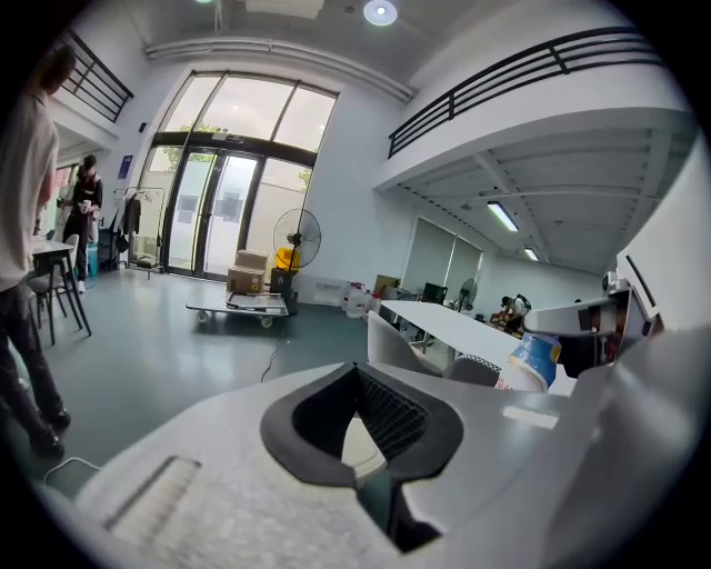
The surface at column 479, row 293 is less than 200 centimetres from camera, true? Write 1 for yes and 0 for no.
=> 0
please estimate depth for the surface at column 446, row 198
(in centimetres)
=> The depth is 315.1 centimetres.
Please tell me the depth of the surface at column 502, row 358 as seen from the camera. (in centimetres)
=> Looks like 51.1 centimetres.
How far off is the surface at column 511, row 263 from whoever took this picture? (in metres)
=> 4.844 metres.
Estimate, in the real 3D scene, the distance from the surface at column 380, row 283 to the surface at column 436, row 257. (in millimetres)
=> About 1842 millimetres, straight-line.
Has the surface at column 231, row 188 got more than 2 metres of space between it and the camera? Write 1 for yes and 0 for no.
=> 1
